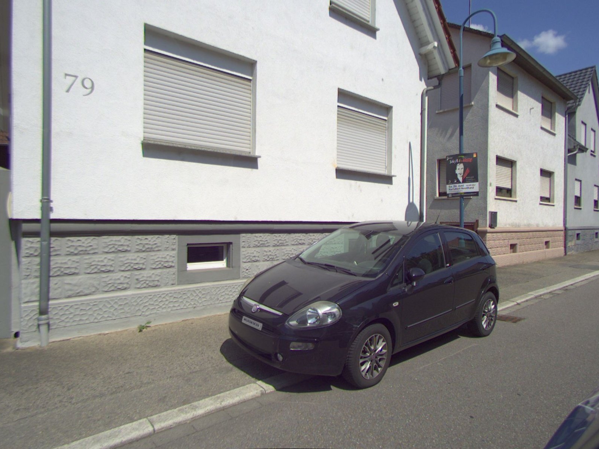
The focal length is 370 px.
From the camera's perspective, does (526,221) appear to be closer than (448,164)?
No

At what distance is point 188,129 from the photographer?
5288 mm

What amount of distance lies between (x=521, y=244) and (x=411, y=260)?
1146 cm

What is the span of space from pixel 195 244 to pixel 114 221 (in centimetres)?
128

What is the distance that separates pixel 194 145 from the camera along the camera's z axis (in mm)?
5403

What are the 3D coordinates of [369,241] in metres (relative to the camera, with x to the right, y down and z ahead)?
(1.04, 0.25, 5.54)

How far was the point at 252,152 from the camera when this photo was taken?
599 cm

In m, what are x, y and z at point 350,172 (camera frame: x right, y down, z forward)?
(1.01, -0.99, 7.32)

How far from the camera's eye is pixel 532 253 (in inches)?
546

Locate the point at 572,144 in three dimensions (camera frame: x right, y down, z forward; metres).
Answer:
(12.19, -3.44, 16.80)

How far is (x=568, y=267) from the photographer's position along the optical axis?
12.1 metres

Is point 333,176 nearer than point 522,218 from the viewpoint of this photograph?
Yes

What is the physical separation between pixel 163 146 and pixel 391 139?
514cm

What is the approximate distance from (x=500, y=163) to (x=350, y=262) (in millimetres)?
9504

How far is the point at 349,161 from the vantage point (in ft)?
24.6

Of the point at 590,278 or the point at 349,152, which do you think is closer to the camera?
the point at 349,152

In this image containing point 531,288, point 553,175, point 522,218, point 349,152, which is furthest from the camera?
point 553,175

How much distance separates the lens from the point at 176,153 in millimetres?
5078

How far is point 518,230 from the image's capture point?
1314 cm

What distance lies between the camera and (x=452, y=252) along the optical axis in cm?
454

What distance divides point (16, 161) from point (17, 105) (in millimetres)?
585

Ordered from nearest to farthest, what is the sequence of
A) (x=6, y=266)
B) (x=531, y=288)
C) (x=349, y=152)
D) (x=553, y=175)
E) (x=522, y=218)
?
(x=6, y=266) < (x=349, y=152) < (x=531, y=288) < (x=522, y=218) < (x=553, y=175)

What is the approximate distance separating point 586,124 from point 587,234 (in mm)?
5356
